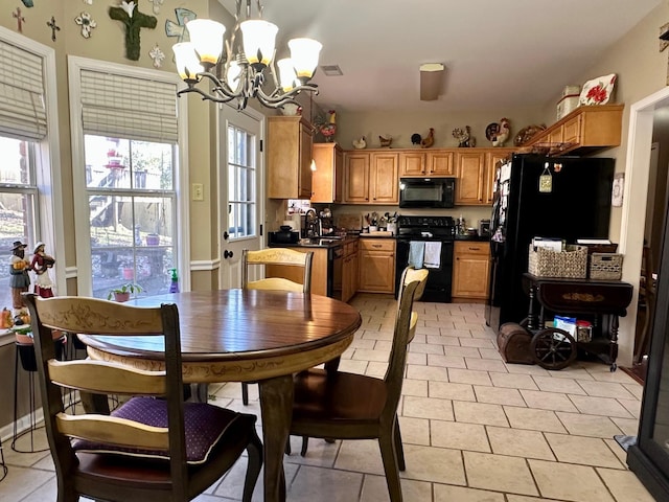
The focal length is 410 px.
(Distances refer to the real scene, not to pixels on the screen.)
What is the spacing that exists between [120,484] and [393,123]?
5970 mm

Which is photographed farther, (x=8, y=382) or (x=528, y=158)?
(x=528, y=158)

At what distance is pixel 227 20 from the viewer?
125 inches

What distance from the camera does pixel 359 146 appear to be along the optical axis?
6.21 meters

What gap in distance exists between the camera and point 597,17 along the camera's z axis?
3137mm

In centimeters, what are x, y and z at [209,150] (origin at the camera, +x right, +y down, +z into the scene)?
(-91, -74, 303)

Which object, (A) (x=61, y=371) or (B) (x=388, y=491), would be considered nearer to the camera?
(A) (x=61, y=371)

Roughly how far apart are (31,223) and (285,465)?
192 cm

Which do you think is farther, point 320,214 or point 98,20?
point 320,214

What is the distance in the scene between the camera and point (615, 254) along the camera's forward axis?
3250 millimetres

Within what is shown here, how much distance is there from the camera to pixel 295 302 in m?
2.01

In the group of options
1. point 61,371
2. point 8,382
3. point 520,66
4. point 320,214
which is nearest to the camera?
point 61,371

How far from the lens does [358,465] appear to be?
200 centimetres

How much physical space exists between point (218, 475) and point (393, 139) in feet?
18.8

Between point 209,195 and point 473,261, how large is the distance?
3.84 metres

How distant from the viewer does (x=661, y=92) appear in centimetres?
279

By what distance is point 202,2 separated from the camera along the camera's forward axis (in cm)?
287

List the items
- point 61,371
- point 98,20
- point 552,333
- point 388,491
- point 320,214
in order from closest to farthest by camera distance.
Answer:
point 61,371 < point 388,491 < point 98,20 < point 552,333 < point 320,214

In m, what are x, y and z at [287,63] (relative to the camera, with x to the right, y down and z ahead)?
(-0.24, -0.98, 2.17)

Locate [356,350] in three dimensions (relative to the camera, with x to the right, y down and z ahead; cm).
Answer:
(19, 87, 359)

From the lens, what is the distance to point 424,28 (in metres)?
3.36

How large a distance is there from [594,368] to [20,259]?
12.9 ft

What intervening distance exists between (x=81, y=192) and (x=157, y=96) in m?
0.81
